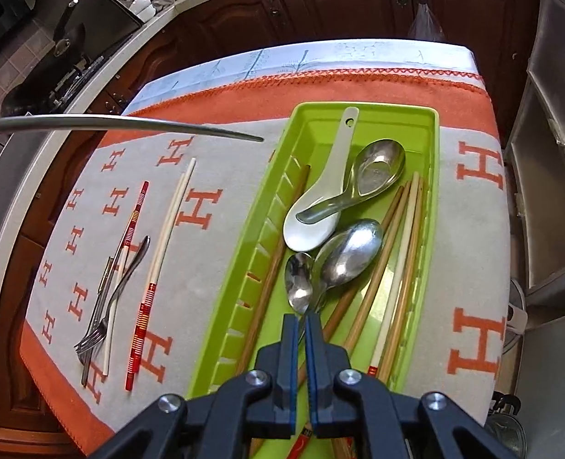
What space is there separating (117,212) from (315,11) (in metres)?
0.750

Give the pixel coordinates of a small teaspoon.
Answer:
[299, 281]

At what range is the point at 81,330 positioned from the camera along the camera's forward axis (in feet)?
0.884

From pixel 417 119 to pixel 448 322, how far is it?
0.500 feet

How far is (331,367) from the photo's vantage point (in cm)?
8.4

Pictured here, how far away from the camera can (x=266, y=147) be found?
279 millimetres

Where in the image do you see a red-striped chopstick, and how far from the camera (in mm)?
(143, 314), 236 mm

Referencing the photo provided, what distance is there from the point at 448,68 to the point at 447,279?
0.890 ft

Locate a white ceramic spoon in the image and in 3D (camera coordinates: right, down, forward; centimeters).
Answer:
(306, 235), at (1.7, 0.4, 20.3)

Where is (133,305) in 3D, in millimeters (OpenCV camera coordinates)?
(-154, 75, 251)

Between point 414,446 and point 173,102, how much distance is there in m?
0.506

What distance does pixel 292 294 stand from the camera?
187 mm

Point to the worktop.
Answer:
(216,281)

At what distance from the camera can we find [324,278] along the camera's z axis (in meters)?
0.180

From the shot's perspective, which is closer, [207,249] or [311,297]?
[311,297]

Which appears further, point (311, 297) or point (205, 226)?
point (205, 226)

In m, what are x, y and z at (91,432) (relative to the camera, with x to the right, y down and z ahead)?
(-0.226, 0.224, 0.200)

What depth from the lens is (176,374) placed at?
202 mm

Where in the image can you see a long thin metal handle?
[115, 123]

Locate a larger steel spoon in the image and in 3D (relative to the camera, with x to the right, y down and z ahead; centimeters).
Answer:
(351, 254), at (4.5, 1.6, 18.0)

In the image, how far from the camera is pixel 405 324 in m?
0.147

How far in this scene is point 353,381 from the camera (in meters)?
0.073

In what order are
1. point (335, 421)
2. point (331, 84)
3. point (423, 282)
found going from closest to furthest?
point (335, 421) < point (423, 282) < point (331, 84)
